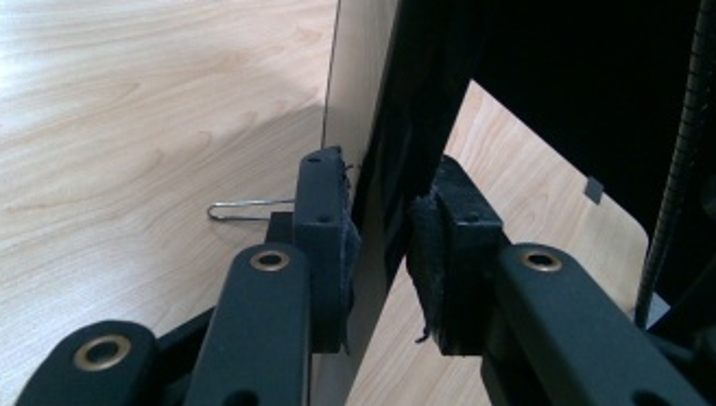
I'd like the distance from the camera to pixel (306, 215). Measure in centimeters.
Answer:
8.5
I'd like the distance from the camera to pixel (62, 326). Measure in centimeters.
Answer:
22.3
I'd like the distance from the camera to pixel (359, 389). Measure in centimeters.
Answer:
28.0
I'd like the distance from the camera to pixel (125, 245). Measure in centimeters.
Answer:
26.2
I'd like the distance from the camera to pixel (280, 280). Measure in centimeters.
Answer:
7.1
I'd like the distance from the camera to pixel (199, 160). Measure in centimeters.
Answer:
32.3
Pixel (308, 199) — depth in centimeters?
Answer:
9.0
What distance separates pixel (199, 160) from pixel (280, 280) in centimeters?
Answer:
27.4
